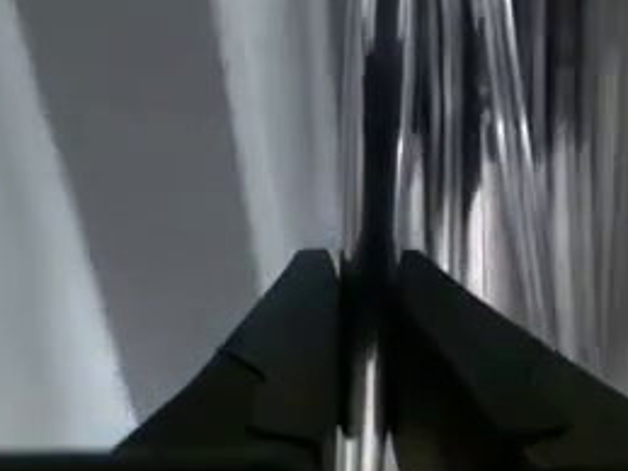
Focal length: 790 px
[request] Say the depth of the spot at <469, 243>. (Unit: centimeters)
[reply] Somewhere near 12.9 centimeters.
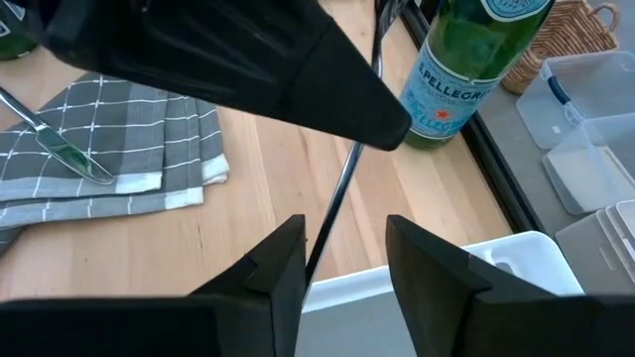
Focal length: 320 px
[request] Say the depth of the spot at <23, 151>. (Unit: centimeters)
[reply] Somewhere near 31.6 centimeters.
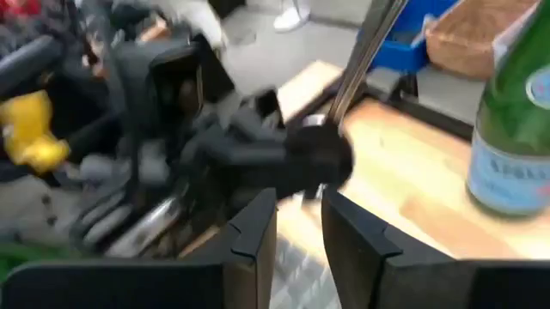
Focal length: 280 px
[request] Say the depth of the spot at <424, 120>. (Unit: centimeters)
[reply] Somewhere near 44.7 centimeters.
